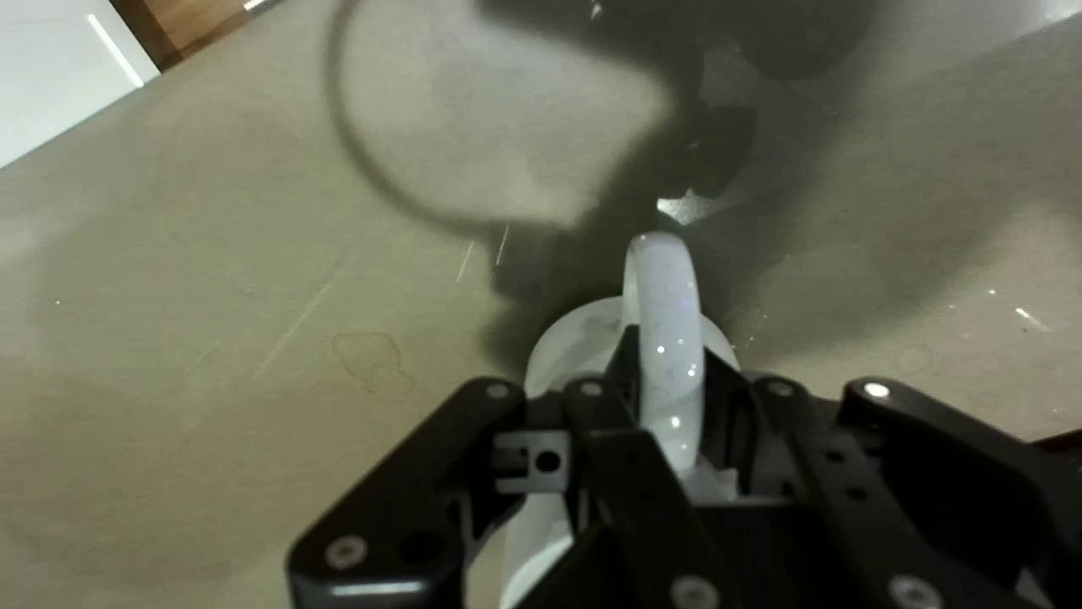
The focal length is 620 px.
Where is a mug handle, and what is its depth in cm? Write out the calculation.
Pixel: (659, 307)
Edge pixels: (639, 358), (702, 350)
Span in the image = sqrt((702 - 639)^2 + (358 - 350)^2) = 64 px
True span: about 1.5 cm
Depth = focal length * true span / span in the image = 620 * 1.5 / 64 = 14.5 cm
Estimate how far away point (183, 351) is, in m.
0.255
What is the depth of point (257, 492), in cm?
29.3
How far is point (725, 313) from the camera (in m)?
0.228
